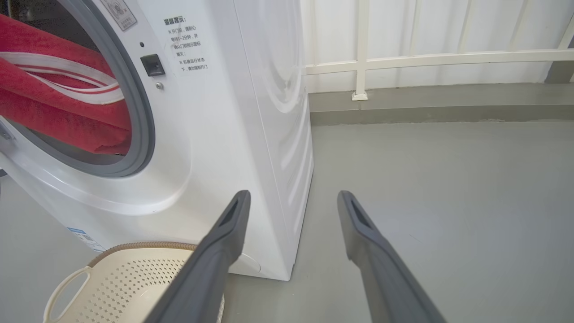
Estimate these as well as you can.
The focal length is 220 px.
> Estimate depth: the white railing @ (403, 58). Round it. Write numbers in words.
Eighty-seven centimetres
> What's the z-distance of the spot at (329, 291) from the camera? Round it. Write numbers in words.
Forty-four centimetres
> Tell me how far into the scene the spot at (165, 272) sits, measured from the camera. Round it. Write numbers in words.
Forty-nine centimetres
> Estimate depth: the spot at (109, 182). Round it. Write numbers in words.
Forty centimetres
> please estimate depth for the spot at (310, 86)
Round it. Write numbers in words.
One hundred six centimetres
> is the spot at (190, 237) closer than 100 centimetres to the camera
Yes
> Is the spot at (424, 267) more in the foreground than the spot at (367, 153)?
Yes
